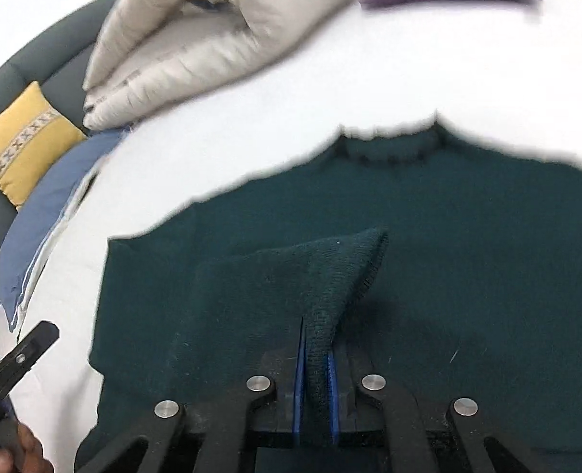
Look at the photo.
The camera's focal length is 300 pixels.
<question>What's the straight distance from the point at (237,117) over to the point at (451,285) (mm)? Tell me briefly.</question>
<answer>418 millimetres</answer>
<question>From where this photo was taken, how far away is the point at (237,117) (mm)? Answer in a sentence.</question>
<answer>The point at (237,117) sits about 457 millimetres away.</answer>
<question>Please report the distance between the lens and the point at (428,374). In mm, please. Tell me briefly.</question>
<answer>Close to 132 millimetres.</answer>
